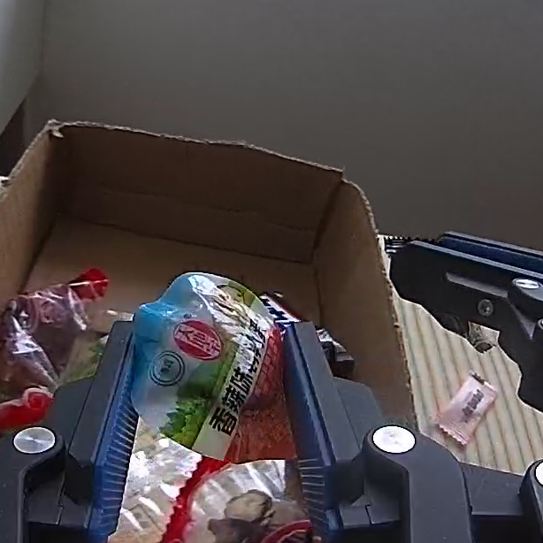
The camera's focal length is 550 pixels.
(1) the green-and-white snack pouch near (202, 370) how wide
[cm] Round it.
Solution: 3 centimeters
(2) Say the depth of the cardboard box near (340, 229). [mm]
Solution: 277 millimeters
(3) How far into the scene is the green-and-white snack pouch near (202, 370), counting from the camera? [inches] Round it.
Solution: 4 inches
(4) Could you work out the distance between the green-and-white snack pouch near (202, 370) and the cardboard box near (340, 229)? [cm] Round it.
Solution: 19 centimeters
